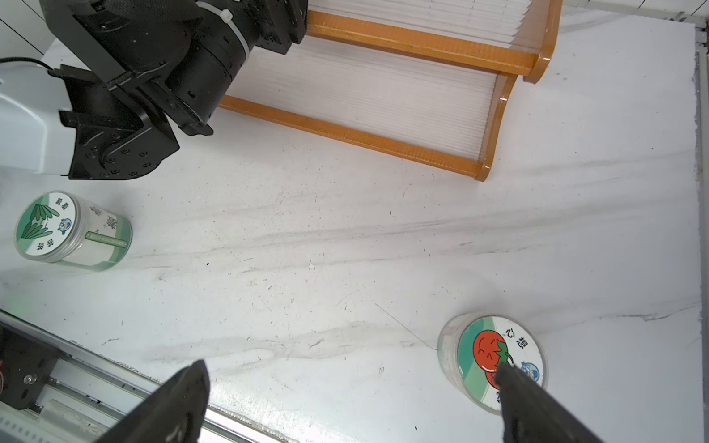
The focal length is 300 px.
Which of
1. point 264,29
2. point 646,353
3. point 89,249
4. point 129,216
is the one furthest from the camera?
point 129,216

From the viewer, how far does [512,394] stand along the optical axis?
0.090m

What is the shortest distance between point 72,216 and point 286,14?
34.1 cm

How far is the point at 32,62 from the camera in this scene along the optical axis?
205 mm

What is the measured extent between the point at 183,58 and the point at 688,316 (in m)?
0.588

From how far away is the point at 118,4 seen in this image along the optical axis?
18.1cm

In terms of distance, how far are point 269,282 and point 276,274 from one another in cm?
1.3

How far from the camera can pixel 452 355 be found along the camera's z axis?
29.4 centimetres

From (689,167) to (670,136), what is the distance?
1.79 inches

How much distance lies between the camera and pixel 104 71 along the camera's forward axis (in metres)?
0.210

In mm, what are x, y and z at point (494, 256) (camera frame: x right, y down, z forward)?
(182, 41, 394)

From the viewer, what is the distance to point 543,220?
402 mm

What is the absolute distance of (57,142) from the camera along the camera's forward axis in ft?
0.721

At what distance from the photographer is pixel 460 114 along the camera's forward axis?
0.454 metres

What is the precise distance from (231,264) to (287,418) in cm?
19.4

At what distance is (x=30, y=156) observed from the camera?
0.217 metres

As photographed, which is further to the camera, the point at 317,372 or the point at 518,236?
the point at 518,236

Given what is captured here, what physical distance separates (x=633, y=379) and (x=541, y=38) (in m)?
0.358

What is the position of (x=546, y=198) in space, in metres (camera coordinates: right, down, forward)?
(0.260, -0.030, 0.410)

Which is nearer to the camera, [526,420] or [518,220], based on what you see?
[526,420]

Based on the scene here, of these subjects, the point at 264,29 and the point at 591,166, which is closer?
the point at 264,29

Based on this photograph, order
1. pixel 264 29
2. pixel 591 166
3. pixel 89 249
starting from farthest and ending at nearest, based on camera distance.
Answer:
pixel 591 166 → pixel 89 249 → pixel 264 29

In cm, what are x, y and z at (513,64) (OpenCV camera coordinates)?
(15.4, -14.3, 28.9)
